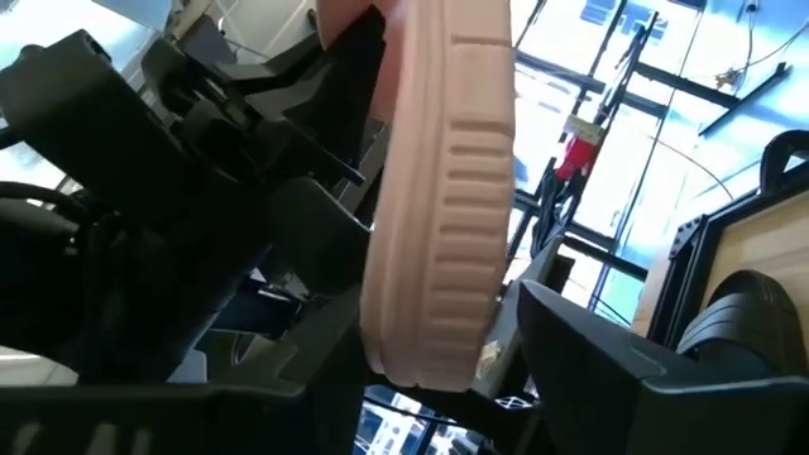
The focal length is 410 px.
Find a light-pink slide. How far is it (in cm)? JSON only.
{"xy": [445, 87], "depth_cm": 8.0}
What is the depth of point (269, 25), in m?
3.230
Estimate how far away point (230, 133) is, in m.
0.188
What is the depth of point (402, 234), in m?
0.078
